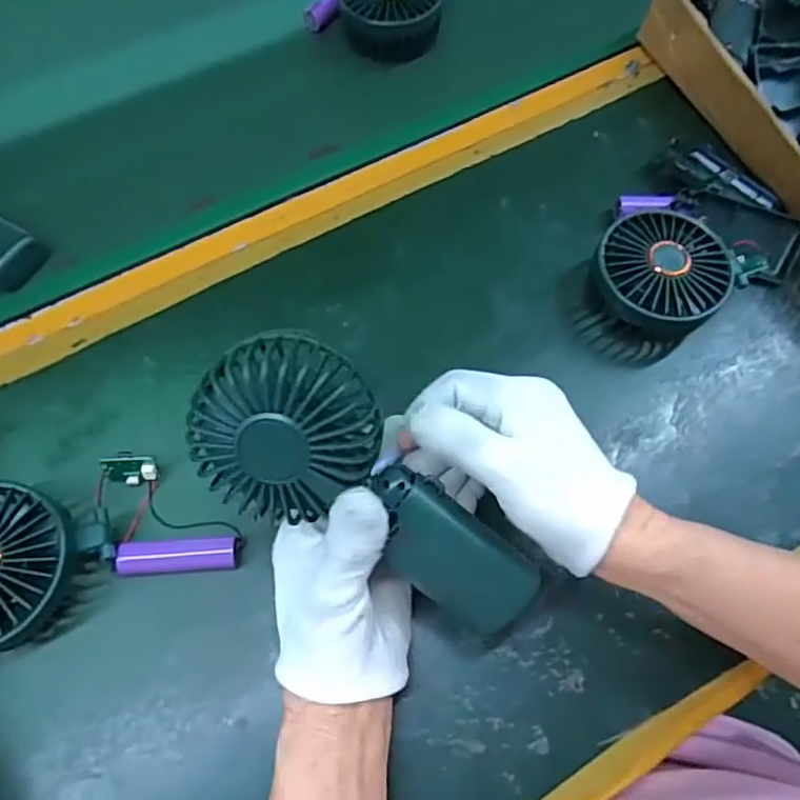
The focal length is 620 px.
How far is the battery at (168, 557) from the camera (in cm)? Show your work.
Edge pixels: (114, 560), (238, 552)
Actual span: about 7.1 cm
Apparent span = sqrt((238 - 114)^2 + (560 - 552)^2) = 124 px
Distance from the camera = focal length * actual span / apparent span = 620 * 7.1 / 124 = 35.5 cm
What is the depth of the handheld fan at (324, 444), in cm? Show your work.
Edge pixels: (227, 351), (487, 637)
Actual span: about 18.0 cm
Apparent span = sqrt((487 - 227)^2 + (637 - 351)^2) = 387 px
Distance from the camera = focal length * actual span / apparent span = 620 * 18.0 / 387 = 28.8 cm
